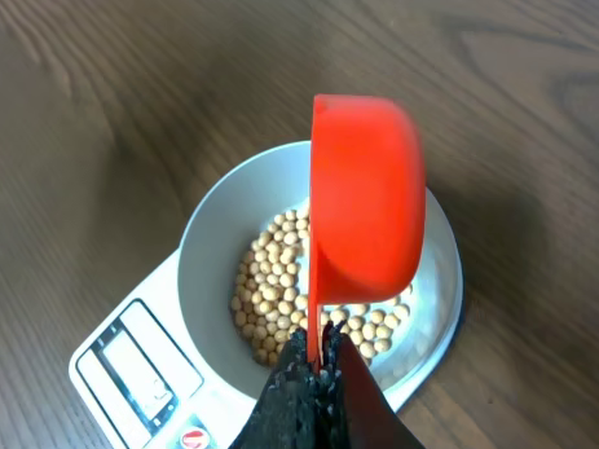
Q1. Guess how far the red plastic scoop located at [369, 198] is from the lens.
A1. 9.9 centimeters.

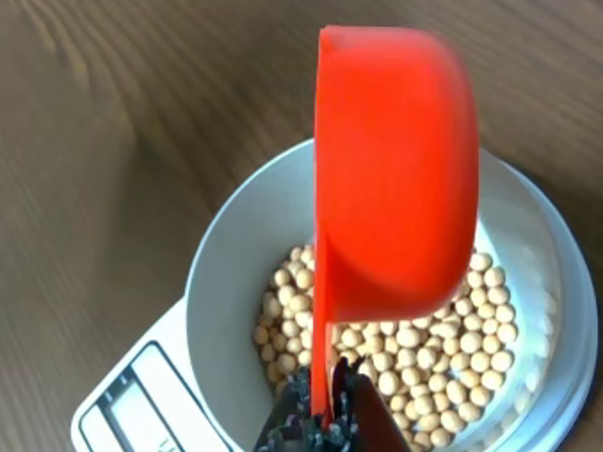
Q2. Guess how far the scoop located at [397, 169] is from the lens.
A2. 9.1 centimeters.

